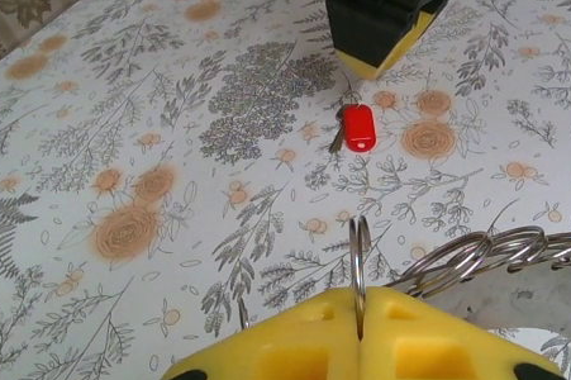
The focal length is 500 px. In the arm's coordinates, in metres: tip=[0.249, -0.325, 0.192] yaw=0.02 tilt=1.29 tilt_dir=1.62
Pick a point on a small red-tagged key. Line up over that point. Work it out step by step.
Small red-tagged key: pixel (358, 117)
Going straight down, the gripper lands: below the image
Offset right in the image ~ -0.015 m
Offset up in the image ~ 0.243 m
Image right, in the arm's axes = (cos(yaw), sin(yaw)) = (cos(0.02), sin(0.02)) = (1.000, 0.020)
Image up, in the arm's axes = (-sin(yaw), cos(yaw)) = (-0.020, 1.000)
Move = offset right * image right + offset up * image up = -0.015 * (1.000, 0.020) + 0.243 * (-0.020, 1.000) = (-0.020, 0.243) m
Target = tip + move = (0.249, -0.325) + (-0.020, 0.243) = (0.229, -0.082) m
Length of the move = sqrt((-0.020)**2 + 0.243**2) = 0.244 m
Lined up already (within 0.02 m)? 0.244 >= 0.02, so no
